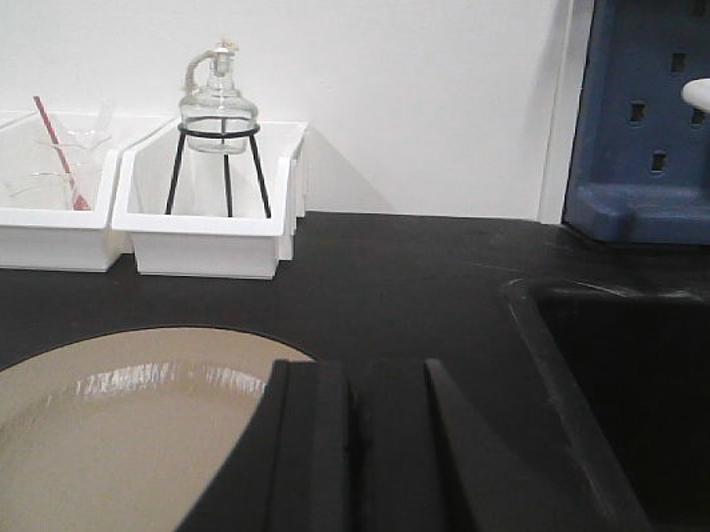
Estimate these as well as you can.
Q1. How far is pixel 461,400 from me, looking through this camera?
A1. 10.3 centimetres

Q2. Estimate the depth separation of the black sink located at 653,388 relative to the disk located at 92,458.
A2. 28.2 centimetres

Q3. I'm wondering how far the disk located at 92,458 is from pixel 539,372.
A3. 31.1 centimetres

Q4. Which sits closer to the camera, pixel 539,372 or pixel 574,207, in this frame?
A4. Pixel 539,372

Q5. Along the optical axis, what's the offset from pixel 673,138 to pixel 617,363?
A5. -11.3 centimetres

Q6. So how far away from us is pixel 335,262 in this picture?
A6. 67.9 centimetres

